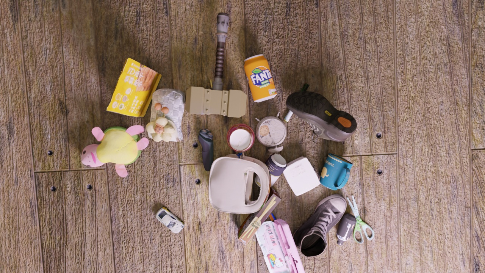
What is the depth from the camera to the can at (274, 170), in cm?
114.4
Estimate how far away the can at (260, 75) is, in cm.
113.2
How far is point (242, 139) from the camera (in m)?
1.083
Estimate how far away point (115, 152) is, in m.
1.103
